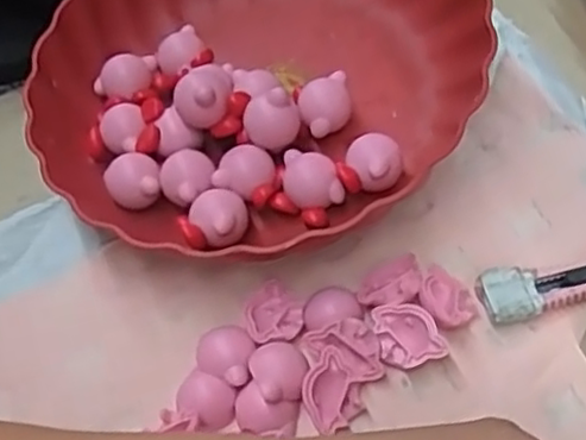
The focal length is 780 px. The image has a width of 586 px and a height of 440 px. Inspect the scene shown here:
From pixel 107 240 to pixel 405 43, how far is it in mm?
205

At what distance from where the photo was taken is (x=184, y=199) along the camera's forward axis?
1.312 feet

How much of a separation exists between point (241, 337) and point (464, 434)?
0.431ft

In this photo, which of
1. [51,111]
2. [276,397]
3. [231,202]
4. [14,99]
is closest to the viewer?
[276,397]

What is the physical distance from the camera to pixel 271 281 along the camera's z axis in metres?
0.38

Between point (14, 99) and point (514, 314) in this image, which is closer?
point (514, 314)

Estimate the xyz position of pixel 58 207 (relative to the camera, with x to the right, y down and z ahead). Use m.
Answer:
(-0.125, -0.006, 0.430)

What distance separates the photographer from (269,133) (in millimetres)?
408

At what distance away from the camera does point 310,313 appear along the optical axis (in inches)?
14.54

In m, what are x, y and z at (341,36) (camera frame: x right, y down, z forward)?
(0.030, -0.113, 0.480)

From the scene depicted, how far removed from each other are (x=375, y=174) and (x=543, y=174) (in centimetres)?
9.8

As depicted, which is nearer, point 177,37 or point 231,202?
point 231,202

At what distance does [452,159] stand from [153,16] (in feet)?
0.68

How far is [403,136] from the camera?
1.394 feet

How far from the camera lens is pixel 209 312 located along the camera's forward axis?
1.269 ft

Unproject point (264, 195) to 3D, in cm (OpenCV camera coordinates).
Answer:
(-1.4, -1.2, 39.8)

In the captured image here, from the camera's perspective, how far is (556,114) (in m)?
0.43

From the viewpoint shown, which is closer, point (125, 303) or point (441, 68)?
point (125, 303)

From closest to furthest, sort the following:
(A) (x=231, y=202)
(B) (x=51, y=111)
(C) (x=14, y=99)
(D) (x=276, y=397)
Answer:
1. (D) (x=276, y=397)
2. (A) (x=231, y=202)
3. (B) (x=51, y=111)
4. (C) (x=14, y=99)

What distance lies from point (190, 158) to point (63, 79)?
97mm

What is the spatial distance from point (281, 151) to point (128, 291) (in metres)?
0.11

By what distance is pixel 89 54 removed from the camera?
0.47 m

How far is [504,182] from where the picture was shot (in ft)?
1.34
